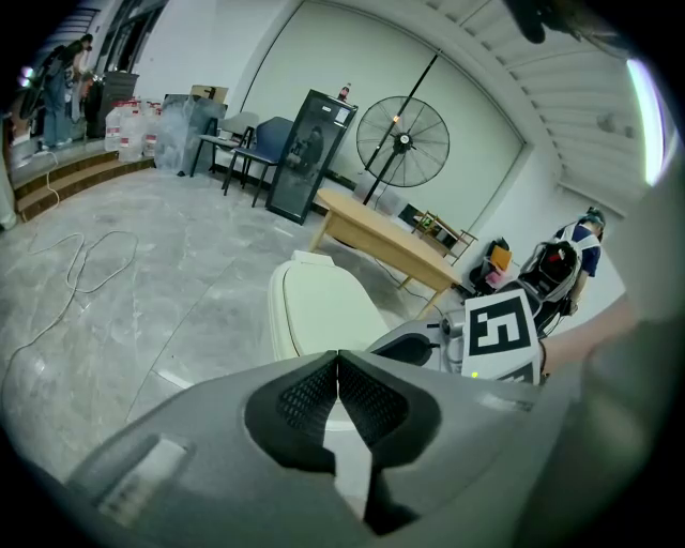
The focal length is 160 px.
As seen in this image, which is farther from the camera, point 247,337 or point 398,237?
point 398,237

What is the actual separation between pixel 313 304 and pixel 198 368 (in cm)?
47.4

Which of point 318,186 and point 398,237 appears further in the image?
point 318,186

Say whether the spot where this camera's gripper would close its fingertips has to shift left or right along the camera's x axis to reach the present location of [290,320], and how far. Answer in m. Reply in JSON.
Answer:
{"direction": "left", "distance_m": 0.079}

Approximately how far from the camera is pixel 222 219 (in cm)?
94.8

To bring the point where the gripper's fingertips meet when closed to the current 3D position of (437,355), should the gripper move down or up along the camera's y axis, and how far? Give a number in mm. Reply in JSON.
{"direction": "down", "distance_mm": 37}

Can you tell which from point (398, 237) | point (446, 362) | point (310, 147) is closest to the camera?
point (446, 362)

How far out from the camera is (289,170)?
1.155 m

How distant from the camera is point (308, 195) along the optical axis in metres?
1.271

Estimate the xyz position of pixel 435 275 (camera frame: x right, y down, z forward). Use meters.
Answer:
(0.521, 0.019, 0.793)

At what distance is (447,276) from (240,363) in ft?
3.276

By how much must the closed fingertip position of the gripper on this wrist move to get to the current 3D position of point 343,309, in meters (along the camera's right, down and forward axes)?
(0.002, 0.018, 0.190)

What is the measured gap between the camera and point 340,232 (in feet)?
2.335

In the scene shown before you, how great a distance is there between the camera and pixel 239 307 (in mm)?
599

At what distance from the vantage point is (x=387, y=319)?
1.029 m

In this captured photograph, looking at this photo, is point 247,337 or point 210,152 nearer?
point 247,337

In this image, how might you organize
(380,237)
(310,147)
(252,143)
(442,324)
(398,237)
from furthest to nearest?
(252,143), (310,147), (398,237), (380,237), (442,324)

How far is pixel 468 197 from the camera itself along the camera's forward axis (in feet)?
5.794

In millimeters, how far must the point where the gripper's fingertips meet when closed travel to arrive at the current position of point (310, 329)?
140

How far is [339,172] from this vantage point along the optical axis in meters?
1.753

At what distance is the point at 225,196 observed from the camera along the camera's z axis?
1194 mm

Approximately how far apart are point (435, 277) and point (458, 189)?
1.821 metres

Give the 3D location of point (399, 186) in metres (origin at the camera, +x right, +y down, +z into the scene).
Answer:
(0.536, -0.743, 1.262)

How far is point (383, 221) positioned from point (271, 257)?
0.717 metres

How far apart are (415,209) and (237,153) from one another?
2.116 meters

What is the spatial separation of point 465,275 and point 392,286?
1811 millimetres

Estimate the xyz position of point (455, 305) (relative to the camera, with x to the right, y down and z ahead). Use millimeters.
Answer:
(1555, 444, 1850)
